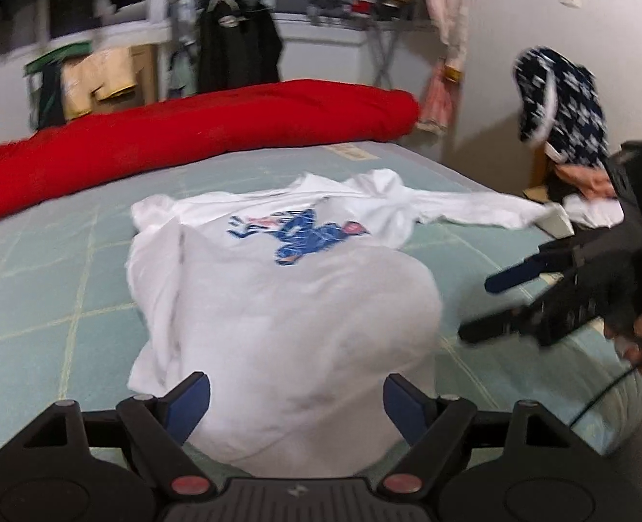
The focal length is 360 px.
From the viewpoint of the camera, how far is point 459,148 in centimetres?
187.3

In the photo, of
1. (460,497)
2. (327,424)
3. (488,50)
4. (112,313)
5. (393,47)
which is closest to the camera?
(460,497)

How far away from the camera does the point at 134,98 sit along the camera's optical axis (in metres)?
1.50

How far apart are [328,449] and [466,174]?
197.7 centimetres

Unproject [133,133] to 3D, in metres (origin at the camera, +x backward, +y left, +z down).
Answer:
(-0.634, 0.376, -0.271)

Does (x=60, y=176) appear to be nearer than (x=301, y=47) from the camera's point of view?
Yes

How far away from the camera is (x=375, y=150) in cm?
84.1

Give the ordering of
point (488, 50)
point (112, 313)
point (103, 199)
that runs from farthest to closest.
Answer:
point (488, 50) > point (103, 199) > point (112, 313)

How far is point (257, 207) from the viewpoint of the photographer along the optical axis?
1.525 feet

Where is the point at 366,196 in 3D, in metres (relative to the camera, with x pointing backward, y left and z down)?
(-0.551, -0.071, -0.101)

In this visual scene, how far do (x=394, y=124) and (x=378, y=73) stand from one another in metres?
1.78

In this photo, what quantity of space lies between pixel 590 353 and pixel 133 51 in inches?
77.86

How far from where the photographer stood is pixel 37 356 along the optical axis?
235mm

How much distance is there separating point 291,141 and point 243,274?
600 mm

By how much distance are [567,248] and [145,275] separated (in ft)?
1.14

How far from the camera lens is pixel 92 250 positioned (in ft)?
1.29

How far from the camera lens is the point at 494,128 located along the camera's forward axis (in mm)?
1602

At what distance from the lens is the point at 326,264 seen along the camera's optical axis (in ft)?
0.90

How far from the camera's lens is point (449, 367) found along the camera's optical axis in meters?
0.27

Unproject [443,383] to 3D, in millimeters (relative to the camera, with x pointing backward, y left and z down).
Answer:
(-251, -94, 91)

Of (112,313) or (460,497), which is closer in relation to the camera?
(460,497)

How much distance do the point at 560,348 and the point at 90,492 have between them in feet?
1.23

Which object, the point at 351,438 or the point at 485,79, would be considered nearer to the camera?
the point at 351,438
